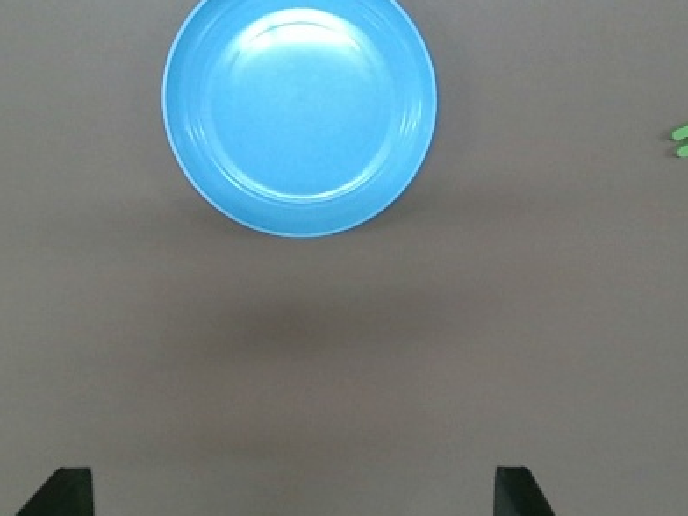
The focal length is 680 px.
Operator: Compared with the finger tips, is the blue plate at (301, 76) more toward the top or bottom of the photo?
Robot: top
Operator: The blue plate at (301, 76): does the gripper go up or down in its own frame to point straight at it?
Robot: up
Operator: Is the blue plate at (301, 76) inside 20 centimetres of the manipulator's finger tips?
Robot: no
